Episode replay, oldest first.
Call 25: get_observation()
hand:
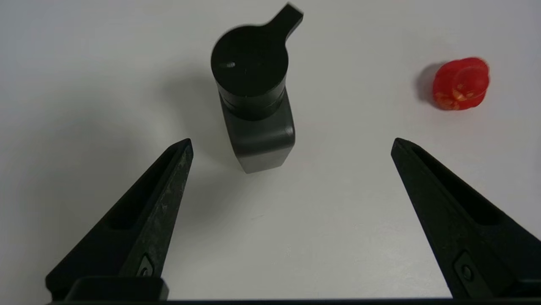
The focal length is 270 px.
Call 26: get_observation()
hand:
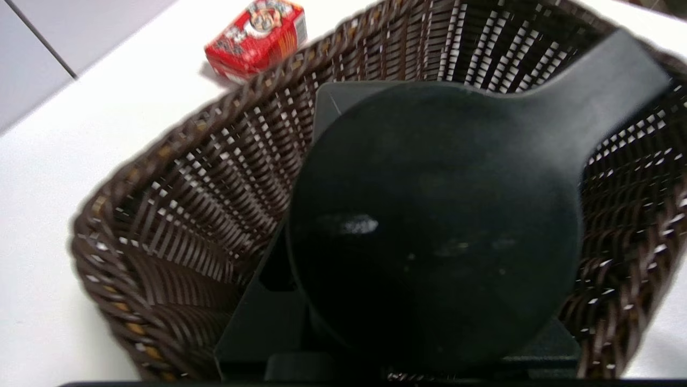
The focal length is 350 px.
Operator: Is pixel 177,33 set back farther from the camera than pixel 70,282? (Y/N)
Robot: Y
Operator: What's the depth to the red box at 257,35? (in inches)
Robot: 12 inches, roughly.
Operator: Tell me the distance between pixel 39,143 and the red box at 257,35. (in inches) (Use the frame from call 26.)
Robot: Approximately 8 inches.
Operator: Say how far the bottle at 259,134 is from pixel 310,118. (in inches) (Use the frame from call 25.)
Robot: approx 5 inches
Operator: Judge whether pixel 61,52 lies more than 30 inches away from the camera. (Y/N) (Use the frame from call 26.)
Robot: N
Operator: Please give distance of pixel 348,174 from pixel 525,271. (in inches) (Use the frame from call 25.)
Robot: I'd say 7 inches.
